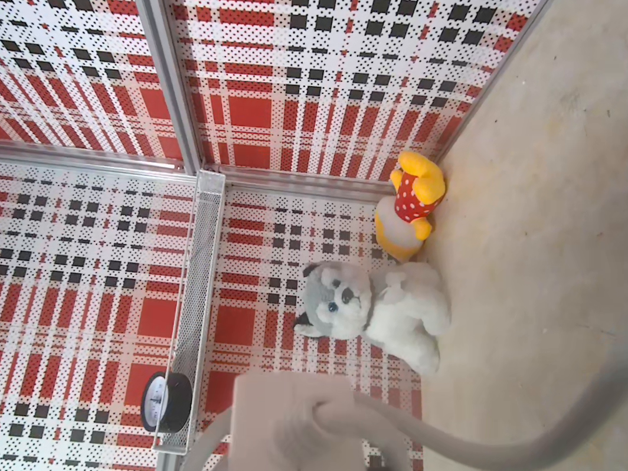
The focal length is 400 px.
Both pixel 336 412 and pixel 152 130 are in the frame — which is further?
pixel 152 130

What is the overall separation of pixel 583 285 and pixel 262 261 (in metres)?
0.552

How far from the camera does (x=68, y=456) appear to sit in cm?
61.0

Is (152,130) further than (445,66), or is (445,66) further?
(152,130)

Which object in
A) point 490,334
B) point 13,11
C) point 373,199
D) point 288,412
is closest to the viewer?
point 288,412

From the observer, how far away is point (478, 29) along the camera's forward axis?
0.576 m

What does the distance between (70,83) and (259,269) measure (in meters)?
0.437

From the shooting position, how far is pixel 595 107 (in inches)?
14.94

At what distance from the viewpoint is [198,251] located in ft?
2.403

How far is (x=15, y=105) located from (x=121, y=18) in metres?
0.317

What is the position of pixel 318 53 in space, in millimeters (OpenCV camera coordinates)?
(3, -241, 603)

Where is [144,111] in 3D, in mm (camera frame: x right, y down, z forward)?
(-300, -199, 701)

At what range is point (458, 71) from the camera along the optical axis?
24.88 inches

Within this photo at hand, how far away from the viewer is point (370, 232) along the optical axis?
0.854 meters

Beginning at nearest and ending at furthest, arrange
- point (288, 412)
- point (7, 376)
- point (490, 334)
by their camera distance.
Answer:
point (288, 412) → point (490, 334) → point (7, 376)

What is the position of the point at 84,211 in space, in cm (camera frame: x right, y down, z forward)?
(-47.1, -4.3, 78.7)

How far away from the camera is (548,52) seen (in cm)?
46.0

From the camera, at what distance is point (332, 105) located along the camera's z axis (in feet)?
2.264

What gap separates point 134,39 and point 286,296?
0.467m

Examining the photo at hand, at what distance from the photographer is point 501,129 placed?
533mm

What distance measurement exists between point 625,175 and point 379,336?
1.230ft

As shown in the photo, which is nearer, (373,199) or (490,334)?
(490,334)

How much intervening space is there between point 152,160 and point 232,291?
1.011ft
